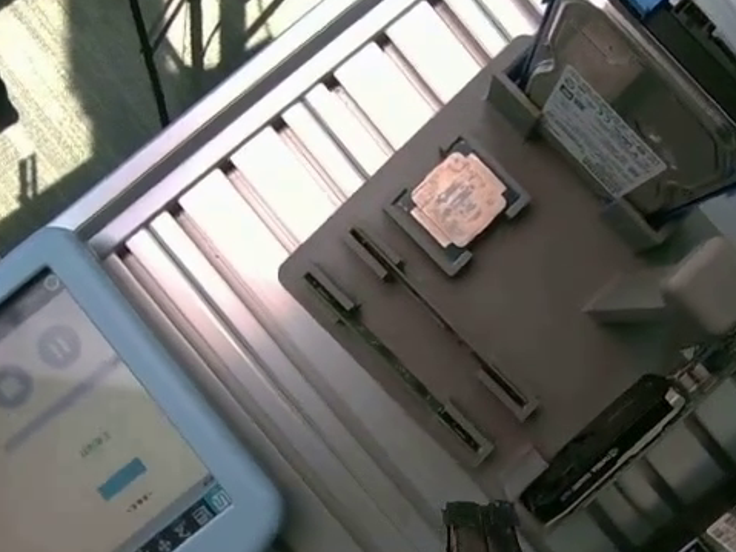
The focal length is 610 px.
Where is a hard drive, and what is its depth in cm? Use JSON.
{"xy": [653, 142], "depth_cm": 25.5}
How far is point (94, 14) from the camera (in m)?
1.189
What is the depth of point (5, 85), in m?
1.190
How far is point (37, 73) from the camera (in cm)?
119.1
